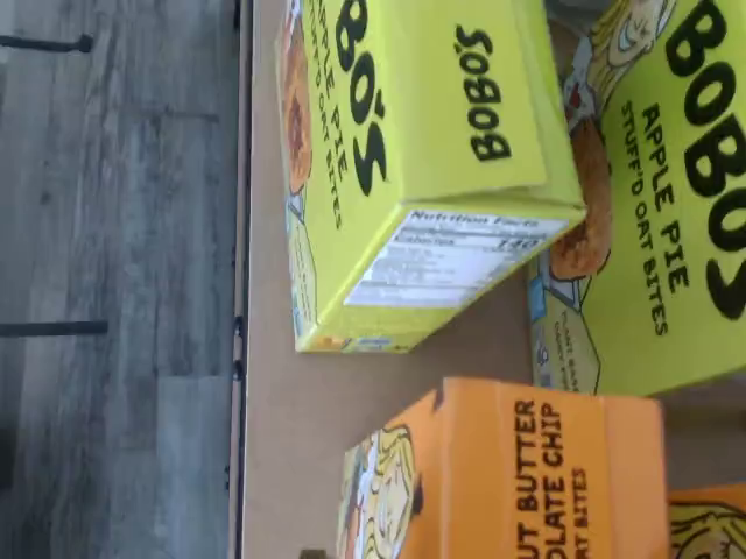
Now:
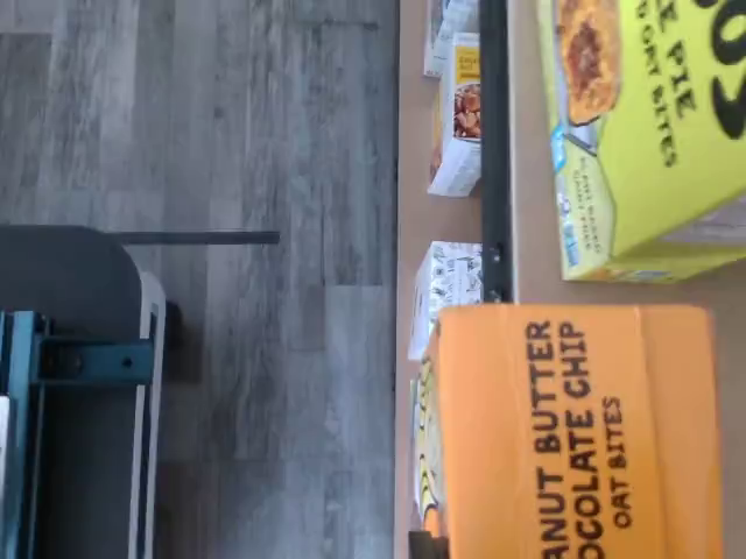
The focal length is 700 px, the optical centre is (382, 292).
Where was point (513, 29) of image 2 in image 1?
[254, 106]
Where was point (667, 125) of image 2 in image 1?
[335, 187]
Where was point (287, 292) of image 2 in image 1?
[114, 386]
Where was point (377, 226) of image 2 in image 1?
[215, 314]
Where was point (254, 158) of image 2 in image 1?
[83, 246]
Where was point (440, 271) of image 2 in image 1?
hidden
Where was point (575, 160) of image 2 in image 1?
[294, 228]
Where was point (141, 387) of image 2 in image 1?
out of view
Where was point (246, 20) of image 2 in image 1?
[81, 108]
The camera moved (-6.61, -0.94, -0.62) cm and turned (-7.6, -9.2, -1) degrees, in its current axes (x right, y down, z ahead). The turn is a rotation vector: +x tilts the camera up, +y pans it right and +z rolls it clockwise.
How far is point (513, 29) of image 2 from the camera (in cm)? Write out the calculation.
Same point in image 1: (254, 106)
Lens distortion: small
Without the rotation = (254, 106) rotated by (7.6, 9.2, 1) degrees = (369, 5)
Parallax in x = 369 - 513 = -144 px
Pixels from centre = 369 - 382 = -13 px
Depth = (focal length * move right - pixels from centre * move ahead) / parallax = (700 * (-6.61) - (-13) * (-0.62)) / (-144) = (-4627 - 8.06) / (-144) = -4635.06 / (-144) = 32.2 cm
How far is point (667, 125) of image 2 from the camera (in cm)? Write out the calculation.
Same point in image 1: (335, 187)
Lens distortion: small
Without the rotation = (335, 187) rotated by (7.6, 9.2, 1) degrees = (451, 89)
Parallax in x = 451 - 667 = -216 px
Pixels from centre = 451 - 382 = 69 px
Depth = (focal length * move right - pixels from centre * move ahead) / parallax = (700 * (-6.61) - 69 * (-0.62)) / (-216) = (-4627 - (-42.78)) / (-216) = -4584.22 / (-216) = 21.2 cm
